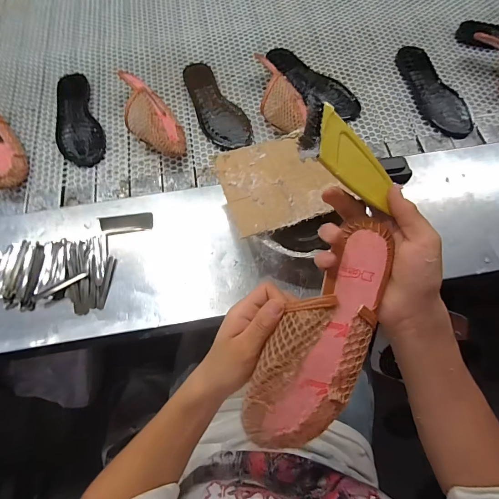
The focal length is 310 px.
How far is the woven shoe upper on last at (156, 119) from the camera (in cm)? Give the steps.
Opposite edges: (117, 74), (186, 143)
True size: about 20.0 cm
Size in pixels = sqrt((186 - 117)^2 + (143 - 74)^2) = 98 px
Distance from the camera = focal length * true size / size in pixels = 310 * 20.0 / 98 = 63.3 cm
